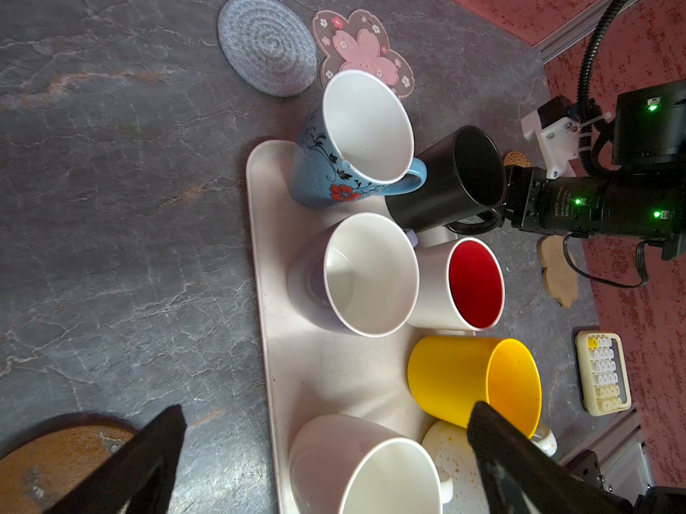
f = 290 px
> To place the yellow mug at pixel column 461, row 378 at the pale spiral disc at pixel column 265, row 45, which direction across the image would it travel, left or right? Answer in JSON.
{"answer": "left"}
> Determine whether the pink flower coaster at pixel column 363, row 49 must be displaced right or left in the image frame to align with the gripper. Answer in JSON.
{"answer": "left"}
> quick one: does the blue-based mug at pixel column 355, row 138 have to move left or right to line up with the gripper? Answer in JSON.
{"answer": "left"}
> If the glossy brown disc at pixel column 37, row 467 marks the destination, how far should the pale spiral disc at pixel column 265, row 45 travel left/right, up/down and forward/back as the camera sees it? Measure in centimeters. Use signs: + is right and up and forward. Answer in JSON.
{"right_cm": -11.0, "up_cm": -32.0, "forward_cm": -12.4}
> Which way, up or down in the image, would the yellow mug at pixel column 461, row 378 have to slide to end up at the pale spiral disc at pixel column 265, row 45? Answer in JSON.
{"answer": "up"}
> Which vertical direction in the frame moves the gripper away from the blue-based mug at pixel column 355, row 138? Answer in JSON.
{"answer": "down"}
